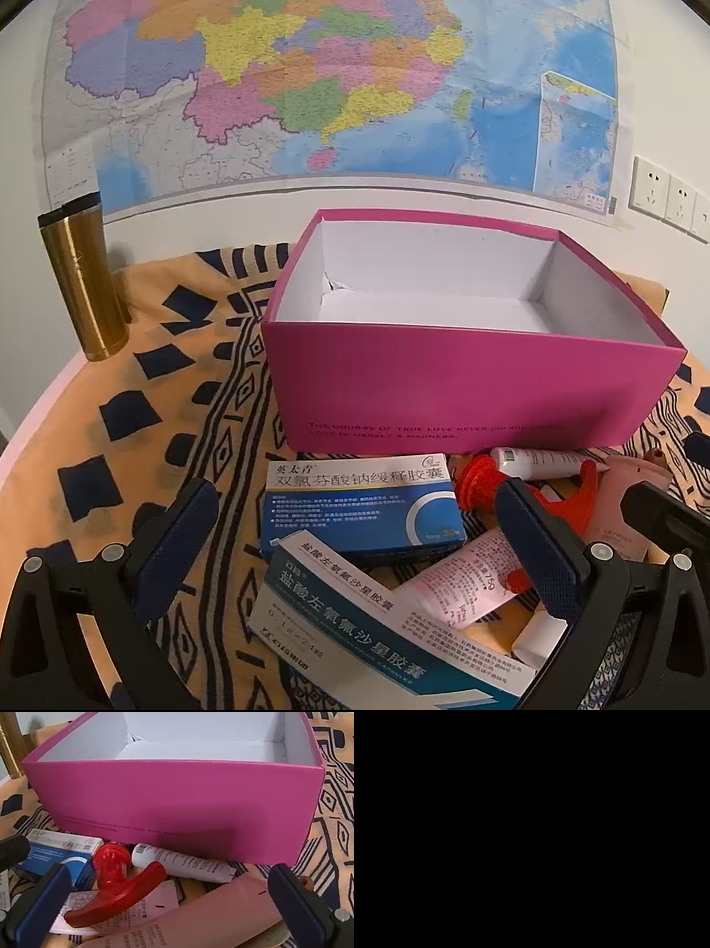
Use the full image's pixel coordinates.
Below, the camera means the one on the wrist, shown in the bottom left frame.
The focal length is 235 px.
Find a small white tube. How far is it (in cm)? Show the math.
Position in the image: (181, 864)
Opposite edges: (180, 877), (185, 854)
Apparent span = sqrt((185 - 180)^2 + (877 - 854)^2) = 24 px
Real span: about 2.0 cm
Distance = focal length * real span / apparent span = 235 * 2.0 / 24 = 19.6 cm
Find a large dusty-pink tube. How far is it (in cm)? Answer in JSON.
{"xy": [174, 938], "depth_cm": 12.5}
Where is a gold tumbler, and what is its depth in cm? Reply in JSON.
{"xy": [4, 736], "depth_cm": 41.5}
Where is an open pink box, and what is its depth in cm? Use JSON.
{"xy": [177, 805], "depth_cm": 17.9}
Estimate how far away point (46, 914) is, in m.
0.07
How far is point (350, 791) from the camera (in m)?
0.24
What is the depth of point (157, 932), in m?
0.13
